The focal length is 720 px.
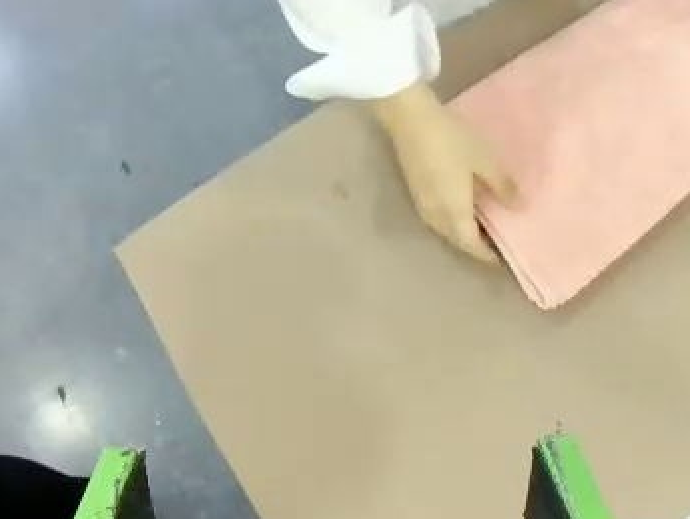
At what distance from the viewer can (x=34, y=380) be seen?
5.713 feet

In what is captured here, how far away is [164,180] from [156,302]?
1.107m

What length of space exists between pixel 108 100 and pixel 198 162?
1.207ft

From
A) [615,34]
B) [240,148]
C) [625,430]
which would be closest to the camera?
[625,430]

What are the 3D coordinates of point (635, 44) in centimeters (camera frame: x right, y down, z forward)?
(32.6, -24.1, 74.6)

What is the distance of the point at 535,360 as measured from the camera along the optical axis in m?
0.711

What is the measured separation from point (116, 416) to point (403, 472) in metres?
1.169

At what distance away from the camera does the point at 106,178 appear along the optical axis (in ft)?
6.133

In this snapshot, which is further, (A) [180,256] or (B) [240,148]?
(B) [240,148]

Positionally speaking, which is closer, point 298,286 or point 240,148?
point 298,286

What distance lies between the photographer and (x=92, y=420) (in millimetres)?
1686

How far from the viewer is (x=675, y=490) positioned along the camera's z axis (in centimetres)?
64.9

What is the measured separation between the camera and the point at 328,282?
76.8 centimetres

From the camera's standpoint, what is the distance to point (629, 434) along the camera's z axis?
674mm

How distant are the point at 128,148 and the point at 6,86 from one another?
1.758 ft

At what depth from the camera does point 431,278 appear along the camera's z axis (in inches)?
29.61

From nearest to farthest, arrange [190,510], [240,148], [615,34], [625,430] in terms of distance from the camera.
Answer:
[625,430] → [615,34] → [190,510] → [240,148]

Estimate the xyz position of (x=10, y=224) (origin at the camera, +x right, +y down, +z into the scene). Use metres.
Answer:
(-0.937, -0.099, 1.884)

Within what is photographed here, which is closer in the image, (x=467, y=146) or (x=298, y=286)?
(x=467, y=146)

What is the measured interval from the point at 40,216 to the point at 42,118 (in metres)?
0.313

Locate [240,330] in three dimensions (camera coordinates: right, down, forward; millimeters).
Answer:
(-112, 76, 768)

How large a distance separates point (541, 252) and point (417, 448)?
23.1 centimetres

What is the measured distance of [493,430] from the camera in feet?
2.287
